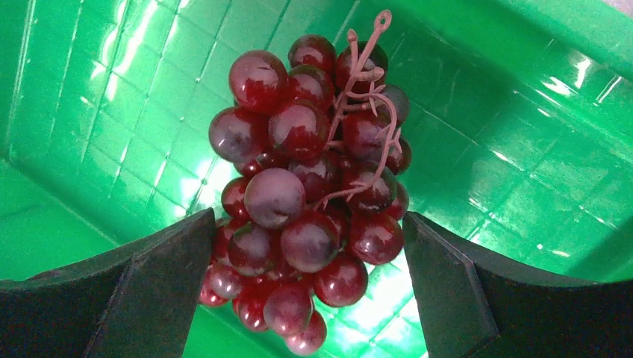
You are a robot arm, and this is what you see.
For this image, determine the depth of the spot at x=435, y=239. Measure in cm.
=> ~10.7 centimeters
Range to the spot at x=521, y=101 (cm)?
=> ~14.1 centimeters
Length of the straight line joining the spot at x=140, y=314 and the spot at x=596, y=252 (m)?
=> ~0.189 meters
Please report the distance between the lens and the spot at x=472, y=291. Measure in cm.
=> ~8.0 centimeters
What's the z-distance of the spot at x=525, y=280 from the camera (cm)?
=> ~6.7 centimeters
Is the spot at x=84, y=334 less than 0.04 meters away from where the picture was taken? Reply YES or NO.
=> NO
